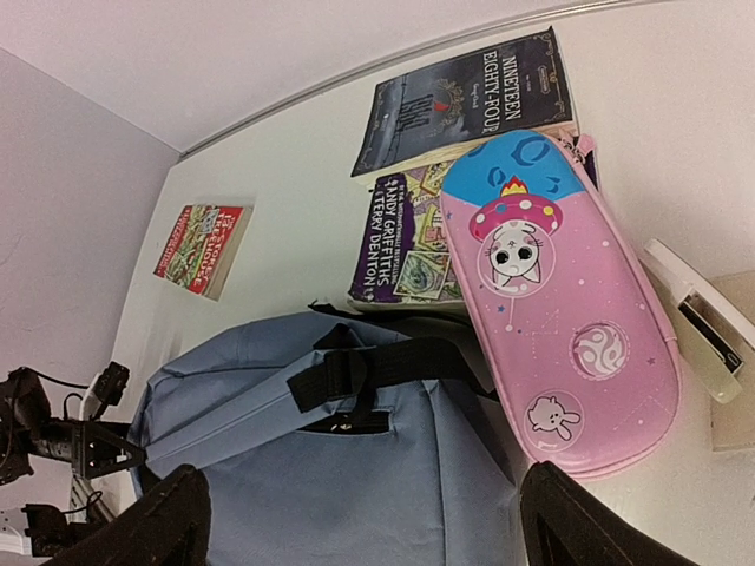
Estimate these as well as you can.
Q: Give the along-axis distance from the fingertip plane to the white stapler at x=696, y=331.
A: ~8.0 cm.
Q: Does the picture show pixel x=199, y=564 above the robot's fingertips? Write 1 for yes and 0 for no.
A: 0.
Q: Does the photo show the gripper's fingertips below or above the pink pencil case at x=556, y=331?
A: Below.
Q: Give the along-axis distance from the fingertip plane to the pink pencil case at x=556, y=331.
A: ~10.7 cm.
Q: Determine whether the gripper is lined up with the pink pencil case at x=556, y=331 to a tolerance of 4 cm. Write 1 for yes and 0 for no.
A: 0
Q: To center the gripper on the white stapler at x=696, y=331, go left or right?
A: Right.
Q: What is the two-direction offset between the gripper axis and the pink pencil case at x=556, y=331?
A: 9.8 cm to the right; 2.5 cm down.
